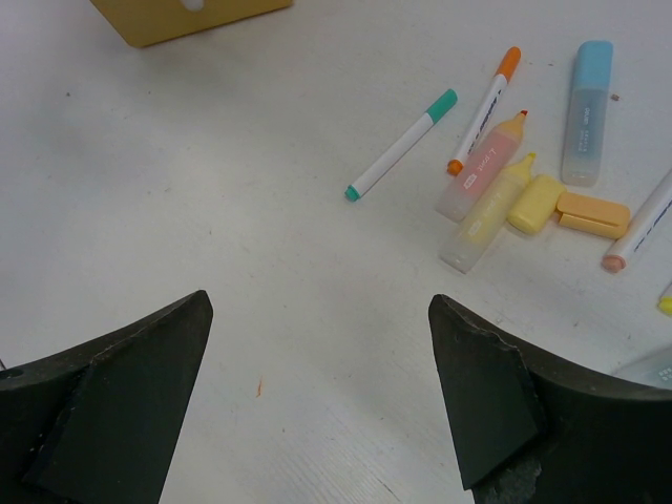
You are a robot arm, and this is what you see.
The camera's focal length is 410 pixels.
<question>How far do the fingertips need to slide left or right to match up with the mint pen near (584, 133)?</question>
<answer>right by 7.1 inches</answer>
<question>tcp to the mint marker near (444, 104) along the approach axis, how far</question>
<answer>8.9 inches</answer>
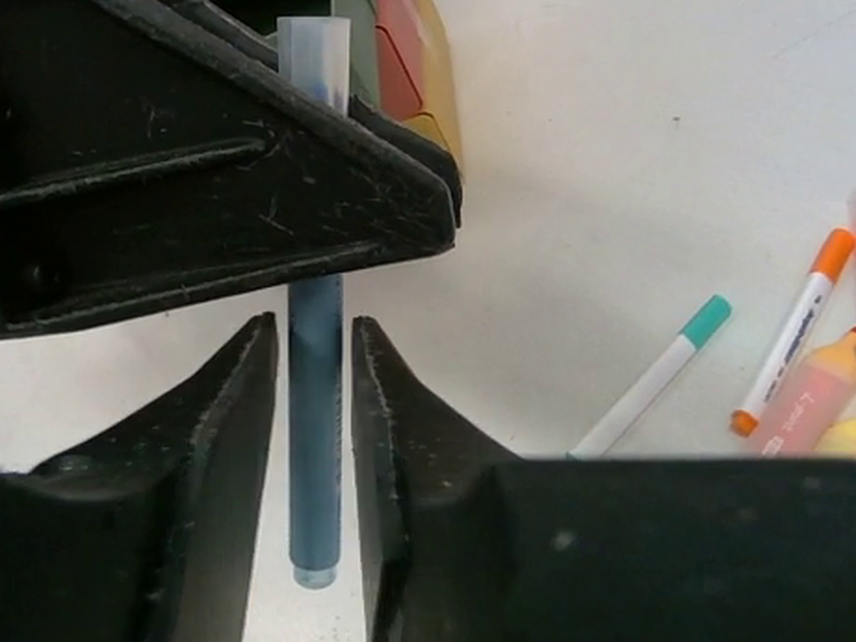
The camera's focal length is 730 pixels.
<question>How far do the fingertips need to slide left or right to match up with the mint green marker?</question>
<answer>right by 7.7 inches</answer>
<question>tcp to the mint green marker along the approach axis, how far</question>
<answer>5.2 inches</answer>
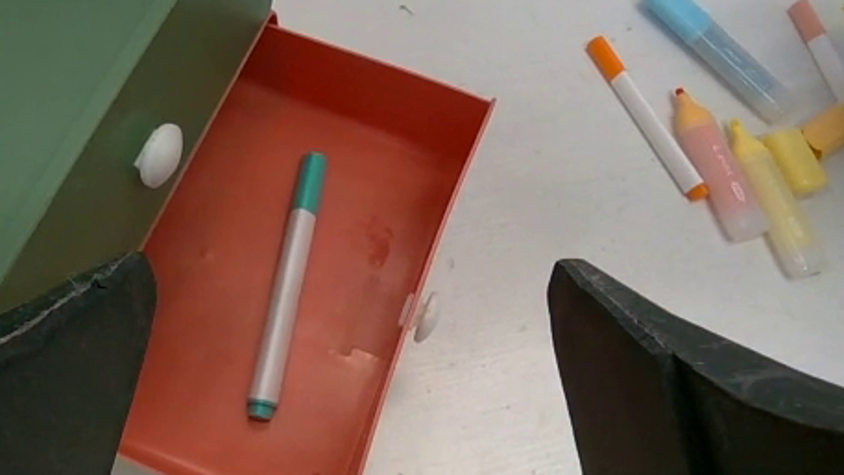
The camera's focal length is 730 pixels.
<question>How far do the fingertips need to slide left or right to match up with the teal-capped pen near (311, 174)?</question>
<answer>left by 1.0 inches</answer>
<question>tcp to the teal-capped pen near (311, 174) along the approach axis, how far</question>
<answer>5.5 inches</answer>
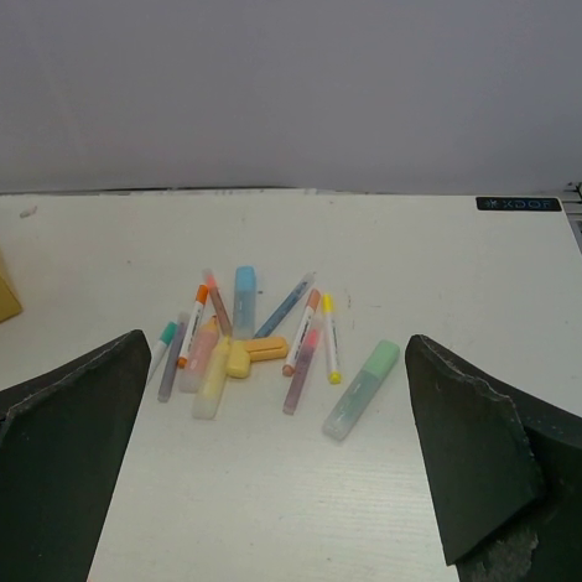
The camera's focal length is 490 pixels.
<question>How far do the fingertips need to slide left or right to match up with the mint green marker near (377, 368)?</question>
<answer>right by 3.4 inches</answer>
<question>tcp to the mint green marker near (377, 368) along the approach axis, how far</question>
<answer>6.5 inches</answer>
